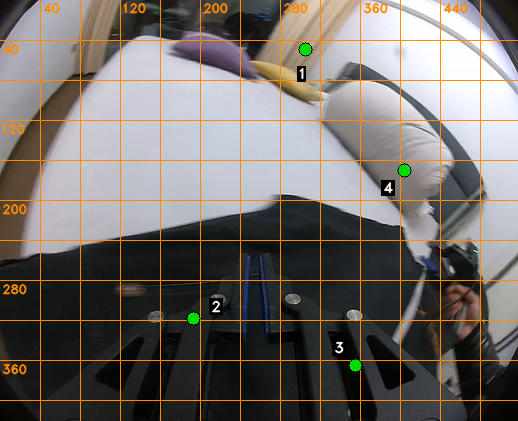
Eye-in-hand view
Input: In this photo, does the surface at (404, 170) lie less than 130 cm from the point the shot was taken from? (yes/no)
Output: Yes.
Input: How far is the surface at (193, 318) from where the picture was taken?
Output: Close to 6.4 cm.
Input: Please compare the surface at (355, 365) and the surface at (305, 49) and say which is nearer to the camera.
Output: The nearer one is the surface at (355, 365).
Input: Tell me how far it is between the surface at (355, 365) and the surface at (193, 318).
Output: That's roughly 6.0 cm.
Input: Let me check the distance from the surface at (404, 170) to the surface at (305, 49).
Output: Looks like 275.5 cm.
